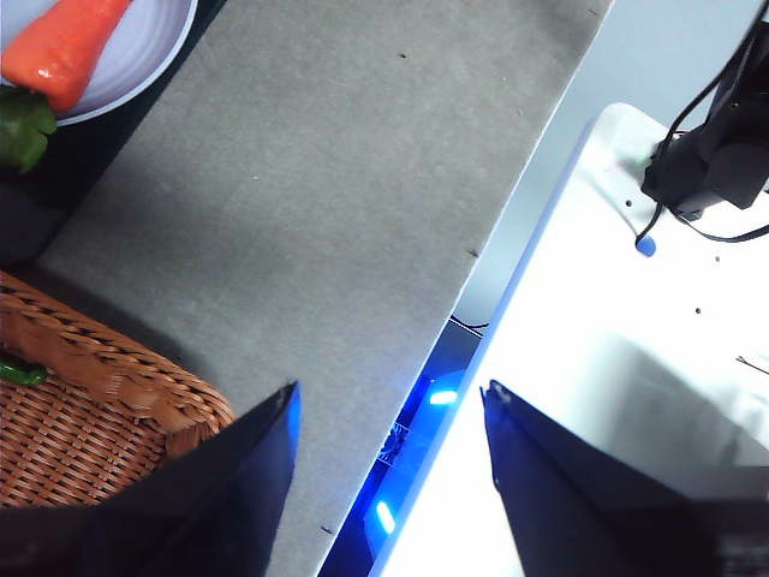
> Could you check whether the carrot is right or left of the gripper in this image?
left
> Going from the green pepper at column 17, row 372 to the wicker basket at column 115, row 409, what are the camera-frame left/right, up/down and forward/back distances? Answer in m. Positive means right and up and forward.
[0.050, -0.025, 0.015]
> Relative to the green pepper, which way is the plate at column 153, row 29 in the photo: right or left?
right
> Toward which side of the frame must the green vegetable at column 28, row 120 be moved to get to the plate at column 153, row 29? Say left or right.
right
